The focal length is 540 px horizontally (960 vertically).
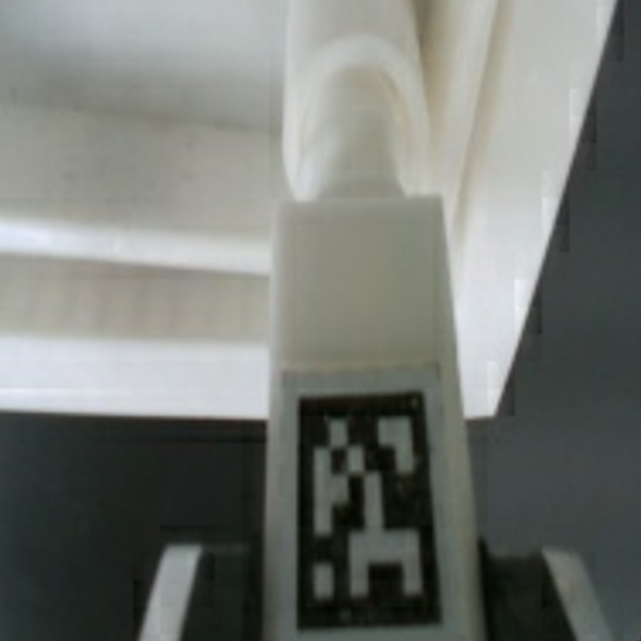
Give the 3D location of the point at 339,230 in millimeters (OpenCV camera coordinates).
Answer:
(3, -8, 83)

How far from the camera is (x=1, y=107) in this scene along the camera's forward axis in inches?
5.90

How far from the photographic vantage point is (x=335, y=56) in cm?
10.6

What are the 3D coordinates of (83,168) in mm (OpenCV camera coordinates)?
(-62, -23, 143)

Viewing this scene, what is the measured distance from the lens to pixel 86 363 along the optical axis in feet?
0.52

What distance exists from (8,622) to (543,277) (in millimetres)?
293

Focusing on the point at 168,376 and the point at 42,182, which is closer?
the point at 42,182

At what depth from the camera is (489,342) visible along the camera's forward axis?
15.2 cm

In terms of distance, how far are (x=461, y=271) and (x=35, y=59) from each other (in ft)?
0.38

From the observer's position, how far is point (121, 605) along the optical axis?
29.3 cm

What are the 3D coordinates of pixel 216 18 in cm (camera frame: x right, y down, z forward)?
(-2.7, -4.4, 13.8)

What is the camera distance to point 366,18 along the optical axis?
0.11 meters

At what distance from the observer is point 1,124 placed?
0.483 feet

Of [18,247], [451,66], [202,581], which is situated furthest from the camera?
[18,247]

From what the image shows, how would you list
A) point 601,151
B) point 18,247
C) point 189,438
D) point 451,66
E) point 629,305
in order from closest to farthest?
point 451,66
point 18,247
point 601,151
point 629,305
point 189,438

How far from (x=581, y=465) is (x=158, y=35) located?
19.8 centimetres

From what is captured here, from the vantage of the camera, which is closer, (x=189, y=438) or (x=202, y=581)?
(x=202, y=581)

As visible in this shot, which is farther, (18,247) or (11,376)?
(11,376)

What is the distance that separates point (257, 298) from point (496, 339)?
0.07 metres

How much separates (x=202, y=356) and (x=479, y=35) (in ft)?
0.30

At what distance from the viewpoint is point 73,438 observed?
0.22m

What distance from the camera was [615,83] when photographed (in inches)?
5.88

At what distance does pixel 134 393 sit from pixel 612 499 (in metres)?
0.21
